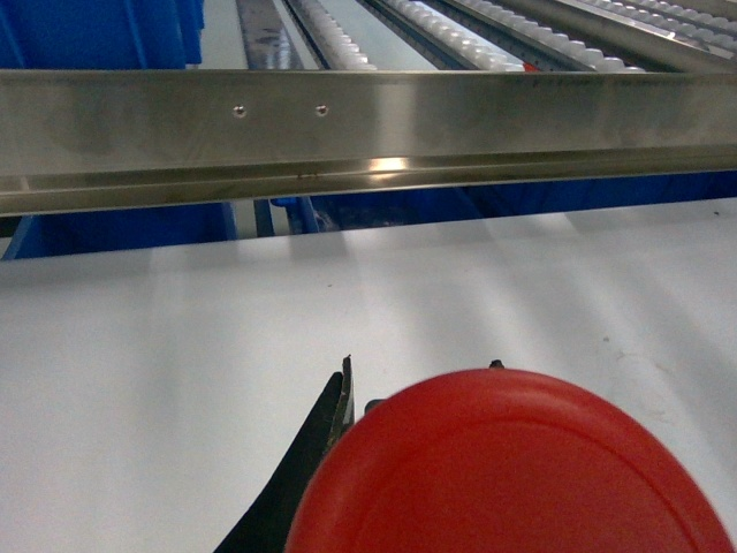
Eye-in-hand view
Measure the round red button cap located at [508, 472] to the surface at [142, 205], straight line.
35.7 centimetres or so.
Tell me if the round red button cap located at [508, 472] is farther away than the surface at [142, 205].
no
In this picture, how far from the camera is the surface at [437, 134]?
Roughly 37.3 centimetres.
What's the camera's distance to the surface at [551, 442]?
Approximately 7.3 centimetres.
